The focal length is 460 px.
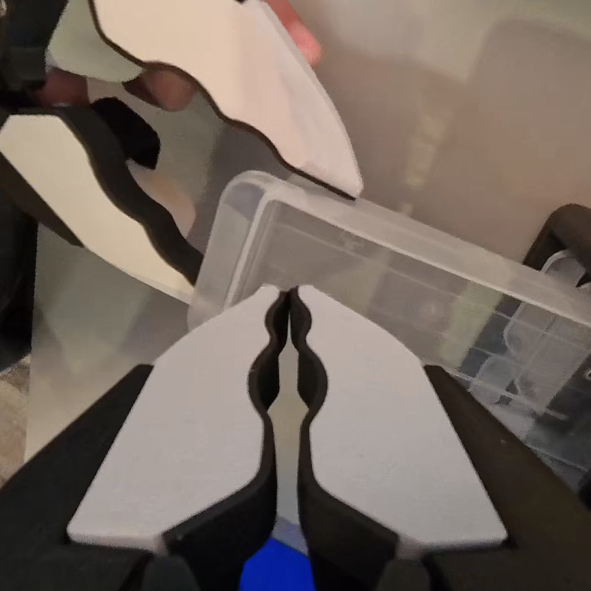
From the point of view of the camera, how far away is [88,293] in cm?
36.8

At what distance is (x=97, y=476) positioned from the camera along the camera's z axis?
0.227 ft

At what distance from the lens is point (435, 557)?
5.9 centimetres

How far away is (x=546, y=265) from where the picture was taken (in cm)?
21.4

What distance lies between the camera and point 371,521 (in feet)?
0.207

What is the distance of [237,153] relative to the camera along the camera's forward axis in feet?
0.961

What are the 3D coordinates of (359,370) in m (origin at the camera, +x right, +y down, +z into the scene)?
(0.013, 0.016, 0.093)

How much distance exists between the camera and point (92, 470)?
70mm

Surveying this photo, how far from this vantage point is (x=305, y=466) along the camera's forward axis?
7.2 cm

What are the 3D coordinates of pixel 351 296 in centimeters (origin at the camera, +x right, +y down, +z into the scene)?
(1.9, 0.1, 15.7)

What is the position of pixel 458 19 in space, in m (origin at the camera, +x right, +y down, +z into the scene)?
(0.081, -0.135, 0.237)

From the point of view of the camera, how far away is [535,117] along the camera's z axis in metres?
0.240
